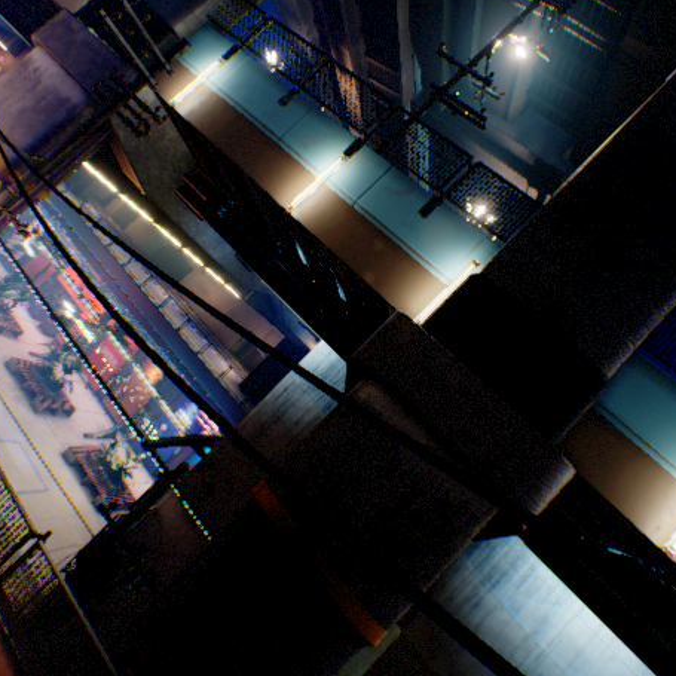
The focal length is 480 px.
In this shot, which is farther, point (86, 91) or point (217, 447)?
point (217, 447)

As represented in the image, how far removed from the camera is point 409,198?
10778mm

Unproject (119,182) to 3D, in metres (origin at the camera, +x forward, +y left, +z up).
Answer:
(15.98, 7.57, 5.45)

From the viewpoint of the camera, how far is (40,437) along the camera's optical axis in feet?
83.4

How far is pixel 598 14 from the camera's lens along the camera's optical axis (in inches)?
743

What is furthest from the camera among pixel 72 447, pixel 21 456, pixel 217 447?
pixel 72 447

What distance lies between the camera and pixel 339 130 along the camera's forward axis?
1155 cm

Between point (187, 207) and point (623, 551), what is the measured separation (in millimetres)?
16294

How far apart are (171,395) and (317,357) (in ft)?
57.6

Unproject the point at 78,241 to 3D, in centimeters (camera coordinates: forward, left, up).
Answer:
(3265, 1818, 688)

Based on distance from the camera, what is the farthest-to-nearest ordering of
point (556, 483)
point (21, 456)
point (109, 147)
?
1. point (21, 456)
2. point (109, 147)
3. point (556, 483)

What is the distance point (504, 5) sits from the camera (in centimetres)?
2013

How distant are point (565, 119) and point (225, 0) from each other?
19.4 m

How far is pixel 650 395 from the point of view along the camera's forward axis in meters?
8.99

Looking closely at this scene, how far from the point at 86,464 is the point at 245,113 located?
70.4 feet

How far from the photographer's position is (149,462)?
106 ft

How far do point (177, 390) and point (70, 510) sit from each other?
11.1 m

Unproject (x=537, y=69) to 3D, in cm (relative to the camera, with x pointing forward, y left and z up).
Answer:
(2341, -1027, 1400)

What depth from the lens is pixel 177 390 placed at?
33216mm

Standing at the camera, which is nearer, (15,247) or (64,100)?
(64,100)

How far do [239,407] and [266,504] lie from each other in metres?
23.7

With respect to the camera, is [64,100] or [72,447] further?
[72,447]

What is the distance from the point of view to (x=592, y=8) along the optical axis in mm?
18864
